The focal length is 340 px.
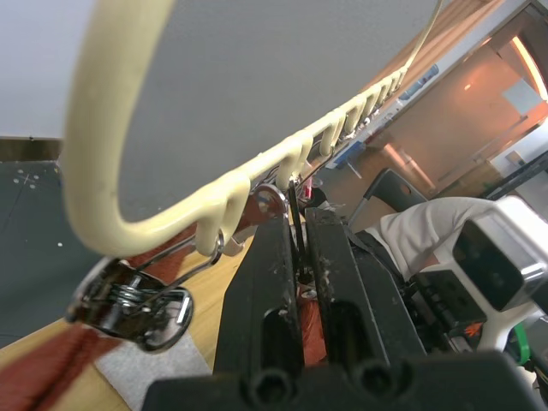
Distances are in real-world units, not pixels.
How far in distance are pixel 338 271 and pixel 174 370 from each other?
1.020 ft

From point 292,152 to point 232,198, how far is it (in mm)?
35

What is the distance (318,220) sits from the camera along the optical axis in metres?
0.09

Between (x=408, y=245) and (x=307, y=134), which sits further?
(x=408, y=245)

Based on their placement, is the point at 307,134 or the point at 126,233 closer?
the point at 126,233

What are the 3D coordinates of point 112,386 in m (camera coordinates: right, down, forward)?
(-0.134, 0.150, 0.280)

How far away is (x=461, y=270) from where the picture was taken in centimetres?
18.6

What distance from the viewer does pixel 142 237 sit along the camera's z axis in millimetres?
77

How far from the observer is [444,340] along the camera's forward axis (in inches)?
6.94

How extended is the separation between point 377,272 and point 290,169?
1.91 inches

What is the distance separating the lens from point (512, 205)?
6.37 inches

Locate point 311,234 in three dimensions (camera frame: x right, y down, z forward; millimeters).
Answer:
(9, 7, 83)

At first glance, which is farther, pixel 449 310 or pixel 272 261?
pixel 449 310

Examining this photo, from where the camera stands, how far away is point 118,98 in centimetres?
6.1

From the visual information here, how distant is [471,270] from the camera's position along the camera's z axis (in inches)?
6.61

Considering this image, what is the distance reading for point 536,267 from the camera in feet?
0.46

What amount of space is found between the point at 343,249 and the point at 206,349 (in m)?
0.33
